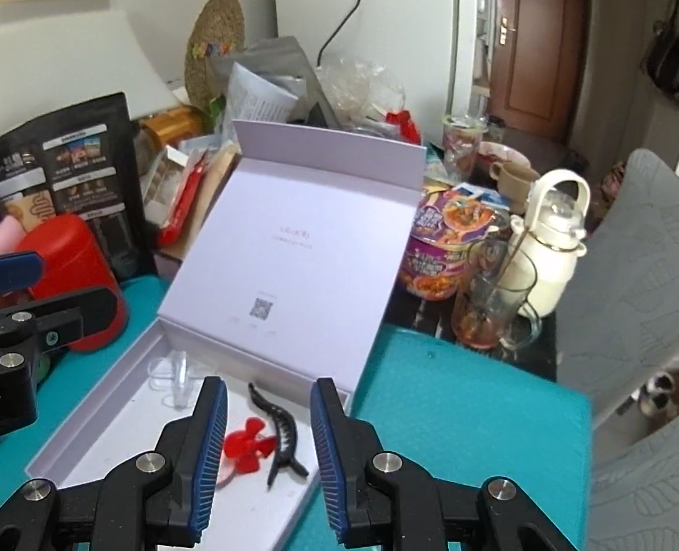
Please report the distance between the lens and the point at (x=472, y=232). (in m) 0.441 m
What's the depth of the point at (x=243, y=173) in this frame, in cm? 44.1 cm
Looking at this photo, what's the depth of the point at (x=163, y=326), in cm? 38.0 cm
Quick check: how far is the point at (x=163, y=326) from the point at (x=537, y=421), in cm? 41.5 cm
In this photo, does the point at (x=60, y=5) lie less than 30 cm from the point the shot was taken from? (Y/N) N
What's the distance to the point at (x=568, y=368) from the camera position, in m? 0.613 m
